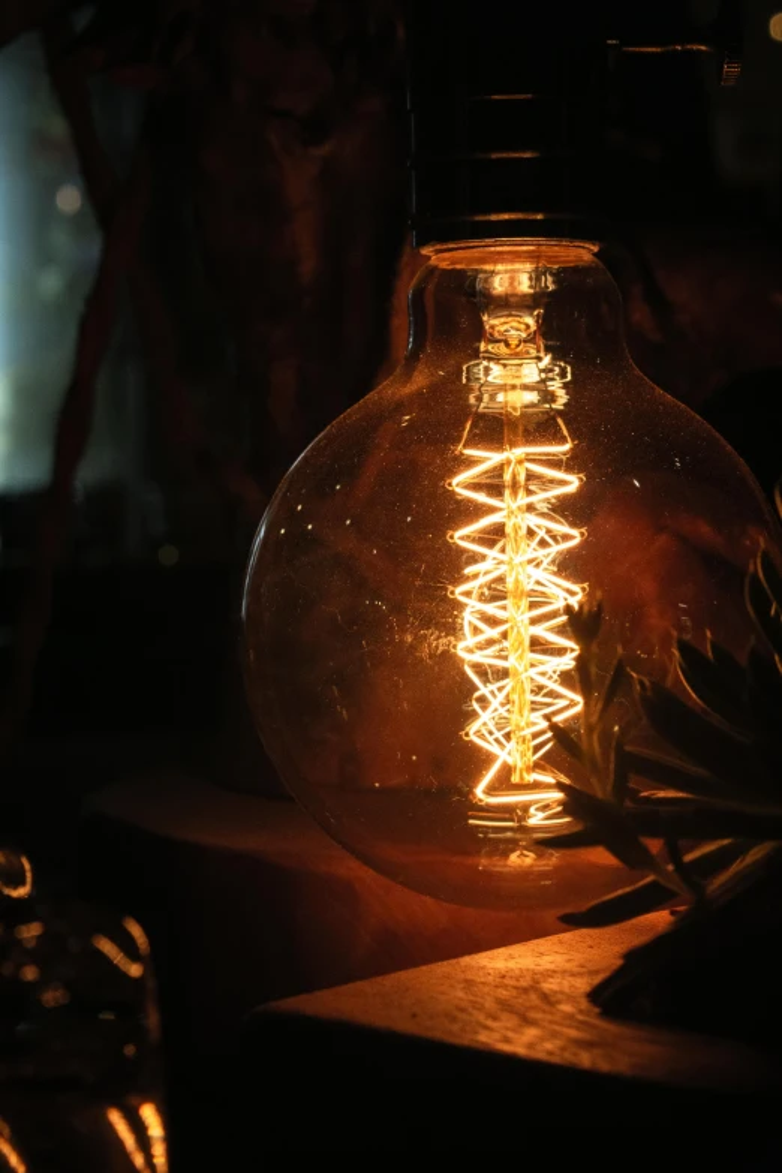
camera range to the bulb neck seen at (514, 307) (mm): 450
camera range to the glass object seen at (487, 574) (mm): 443
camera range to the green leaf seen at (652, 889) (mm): 402
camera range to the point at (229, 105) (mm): 531
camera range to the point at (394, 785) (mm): 449
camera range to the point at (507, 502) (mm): 441
